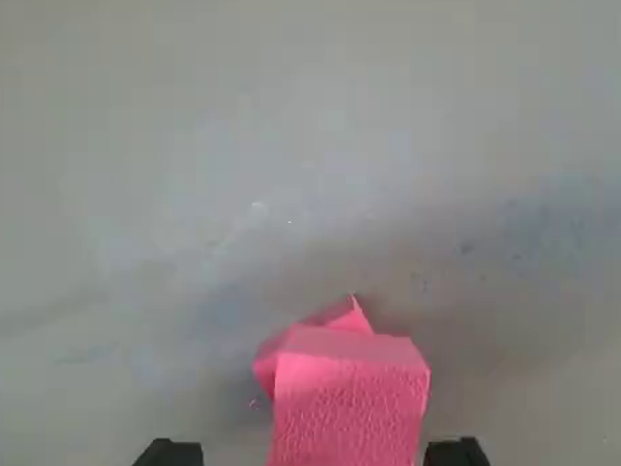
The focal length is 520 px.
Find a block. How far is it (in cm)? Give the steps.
Location: (350, 388)
Edges: (274, 410), (418, 427)
Size in pixels = √((418 − 274)² + (427 − 410)²) = 145 px
Actual size ≈ 5.6 cm
Depth = focal length × actual size / size in pixels = 520 × 5.6 / 145 = 20.1 cm
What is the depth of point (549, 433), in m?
0.34
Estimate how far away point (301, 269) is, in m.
0.32
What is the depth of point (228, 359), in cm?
32.1
